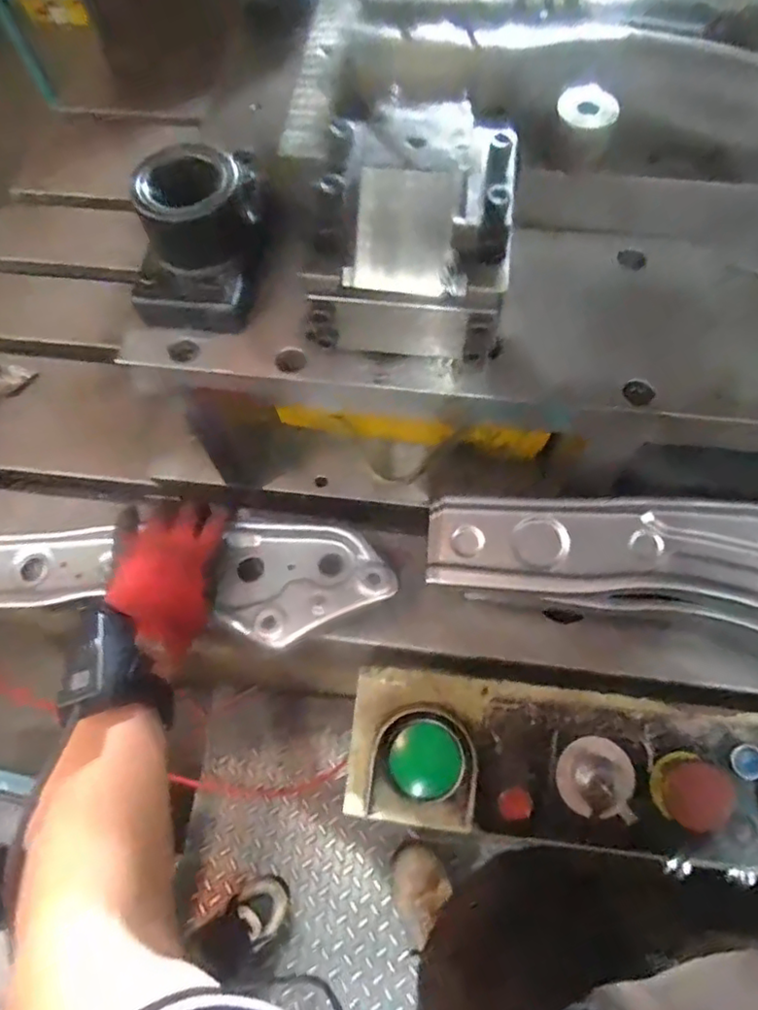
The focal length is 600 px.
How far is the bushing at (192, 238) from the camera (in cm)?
42.7
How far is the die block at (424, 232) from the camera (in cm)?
40.0
